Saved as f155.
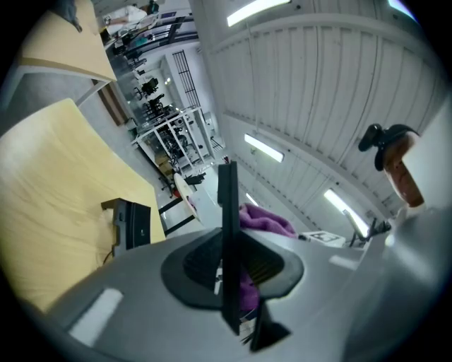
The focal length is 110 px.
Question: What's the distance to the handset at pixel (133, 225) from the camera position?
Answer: 0.21 metres

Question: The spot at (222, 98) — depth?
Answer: 2.96 metres

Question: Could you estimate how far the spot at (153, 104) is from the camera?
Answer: 4.00 metres

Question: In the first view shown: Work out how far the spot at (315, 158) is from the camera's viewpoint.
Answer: 1.45 metres

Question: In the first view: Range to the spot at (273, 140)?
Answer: 2.34 metres

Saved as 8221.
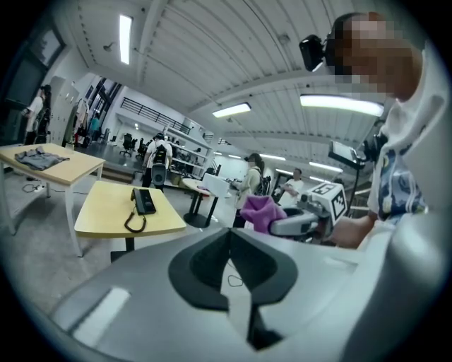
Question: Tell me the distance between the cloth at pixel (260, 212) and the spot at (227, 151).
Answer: 5.53 metres

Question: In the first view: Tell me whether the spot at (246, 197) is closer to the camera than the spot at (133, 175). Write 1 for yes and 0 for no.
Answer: 0

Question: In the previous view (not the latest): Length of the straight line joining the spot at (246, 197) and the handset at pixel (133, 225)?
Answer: 5.06 metres

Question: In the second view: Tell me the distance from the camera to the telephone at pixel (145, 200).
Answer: 0.58 metres

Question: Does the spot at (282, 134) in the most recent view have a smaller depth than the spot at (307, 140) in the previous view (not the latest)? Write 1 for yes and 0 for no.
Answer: 0

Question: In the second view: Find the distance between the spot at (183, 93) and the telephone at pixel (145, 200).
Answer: 3.29 metres

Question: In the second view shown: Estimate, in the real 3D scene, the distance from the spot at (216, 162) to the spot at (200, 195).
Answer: 4.31 metres

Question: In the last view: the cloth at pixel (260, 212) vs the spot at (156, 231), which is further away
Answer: the spot at (156, 231)

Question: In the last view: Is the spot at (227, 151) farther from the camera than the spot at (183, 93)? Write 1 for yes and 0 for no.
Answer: 1

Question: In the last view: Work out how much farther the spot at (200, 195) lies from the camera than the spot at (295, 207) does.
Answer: 2.01 metres

